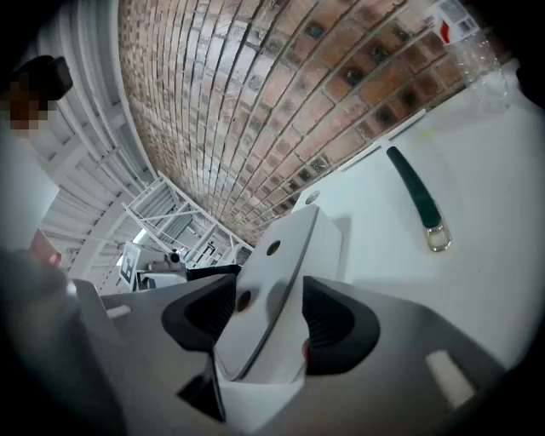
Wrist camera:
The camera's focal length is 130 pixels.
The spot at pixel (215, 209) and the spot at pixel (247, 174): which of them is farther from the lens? the spot at pixel (215, 209)
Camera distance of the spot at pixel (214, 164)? approx. 64.0 cm
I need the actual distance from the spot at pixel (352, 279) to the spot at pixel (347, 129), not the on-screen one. approx. 31.9 cm
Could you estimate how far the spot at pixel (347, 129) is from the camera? approx. 25.1 cm
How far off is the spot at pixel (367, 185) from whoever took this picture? approx. 19.2 cm
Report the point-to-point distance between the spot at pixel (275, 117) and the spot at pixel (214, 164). approx. 45.6 cm
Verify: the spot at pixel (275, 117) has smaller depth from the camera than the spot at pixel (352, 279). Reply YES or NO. NO
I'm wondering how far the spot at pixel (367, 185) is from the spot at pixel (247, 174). approx. 48.9 cm
